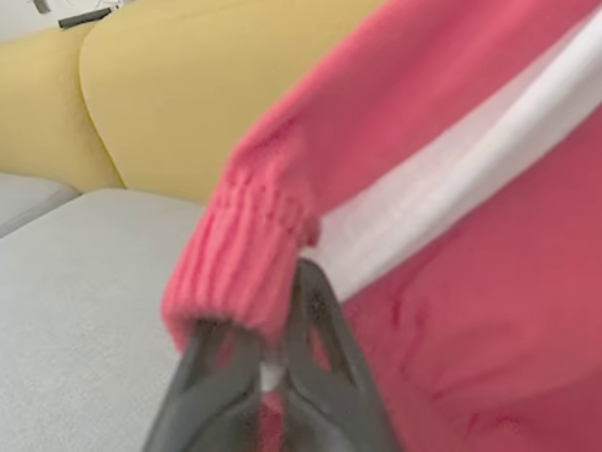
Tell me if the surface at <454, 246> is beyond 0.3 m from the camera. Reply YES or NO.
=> NO.
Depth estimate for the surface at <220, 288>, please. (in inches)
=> 3.5 in.
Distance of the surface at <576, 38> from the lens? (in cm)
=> 11.1 cm.
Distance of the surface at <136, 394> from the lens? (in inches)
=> 28.7 in.
